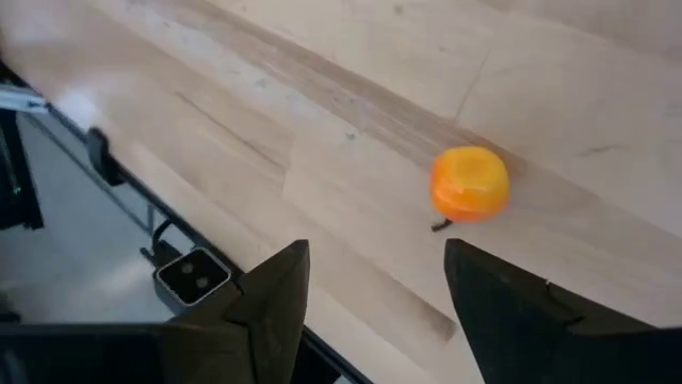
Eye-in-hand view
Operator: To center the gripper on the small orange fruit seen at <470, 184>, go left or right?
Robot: right
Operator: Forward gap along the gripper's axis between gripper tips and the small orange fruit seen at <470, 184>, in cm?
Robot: 2.7
